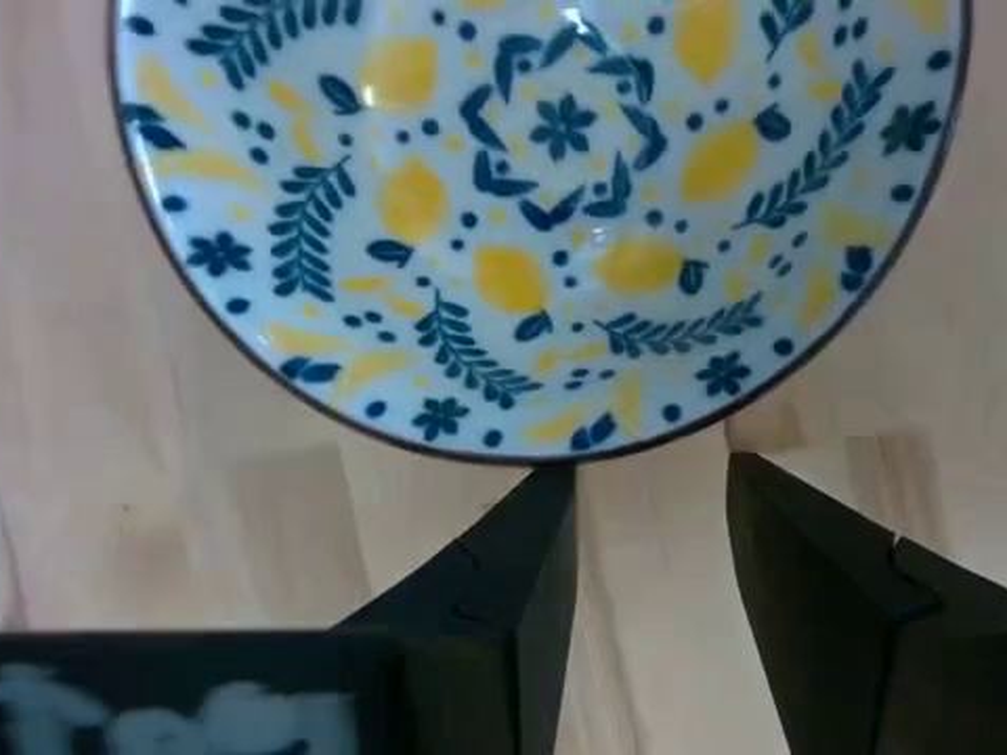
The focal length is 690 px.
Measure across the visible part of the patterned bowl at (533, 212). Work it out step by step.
Actual size ≈ 11.0 cm
Edges: (160, 231), (909, 231)
Size in pixels = 909 - 160 = 749 px
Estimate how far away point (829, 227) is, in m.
0.110
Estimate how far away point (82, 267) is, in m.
0.159
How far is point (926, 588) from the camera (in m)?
0.064
